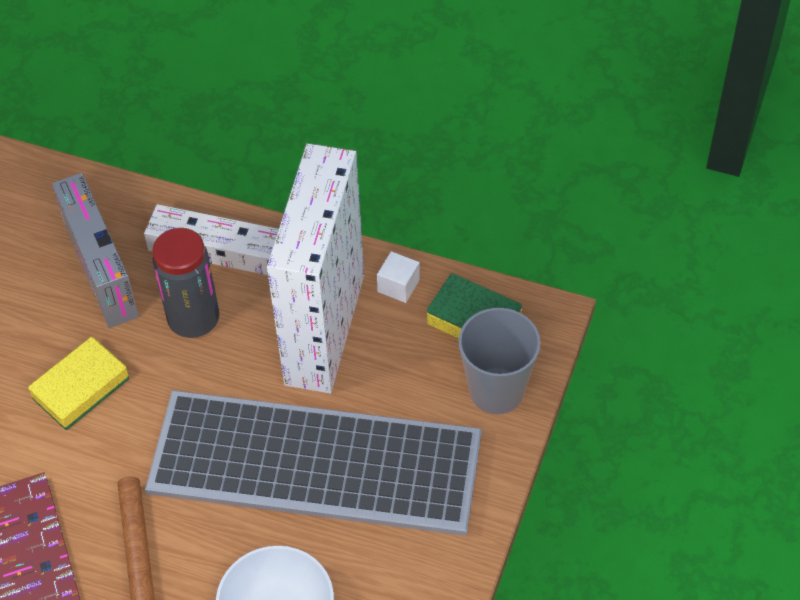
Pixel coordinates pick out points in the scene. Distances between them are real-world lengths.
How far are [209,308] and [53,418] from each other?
217 mm

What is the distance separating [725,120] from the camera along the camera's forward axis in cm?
296.3

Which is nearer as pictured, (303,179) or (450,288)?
(303,179)

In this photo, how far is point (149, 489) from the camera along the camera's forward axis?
1.82 metres

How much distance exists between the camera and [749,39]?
9.143 ft

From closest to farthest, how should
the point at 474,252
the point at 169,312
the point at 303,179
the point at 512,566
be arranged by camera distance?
the point at 303,179, the point at 169,312, the point at 512,566, the point at 474,252

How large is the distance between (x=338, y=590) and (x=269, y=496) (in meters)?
0.13

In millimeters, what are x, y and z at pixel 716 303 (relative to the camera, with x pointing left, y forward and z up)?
(-558, 2917, -6)

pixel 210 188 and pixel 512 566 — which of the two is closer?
pixel 512 566

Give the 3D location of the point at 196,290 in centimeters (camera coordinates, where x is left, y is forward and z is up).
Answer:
(23.1, 187.4, 1.1)

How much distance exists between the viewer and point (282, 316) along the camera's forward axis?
70.51 inches

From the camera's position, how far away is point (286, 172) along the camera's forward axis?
3104mm

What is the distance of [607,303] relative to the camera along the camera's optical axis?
115.02 inches

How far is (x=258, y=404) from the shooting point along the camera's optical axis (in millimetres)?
1883

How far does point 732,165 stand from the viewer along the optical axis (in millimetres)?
3053

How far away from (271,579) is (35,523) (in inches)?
10.52

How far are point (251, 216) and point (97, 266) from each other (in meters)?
0.23
